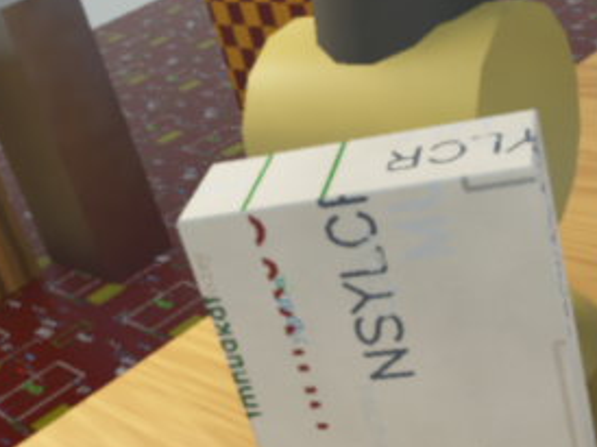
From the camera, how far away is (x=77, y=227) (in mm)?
2577

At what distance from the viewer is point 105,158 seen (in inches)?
99.27

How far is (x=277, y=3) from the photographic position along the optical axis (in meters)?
1.972

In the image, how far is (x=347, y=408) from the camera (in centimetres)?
32.2

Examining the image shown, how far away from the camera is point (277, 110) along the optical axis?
0.406m

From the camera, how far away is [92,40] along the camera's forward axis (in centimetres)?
245.1

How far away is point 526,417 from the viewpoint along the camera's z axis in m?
0.310
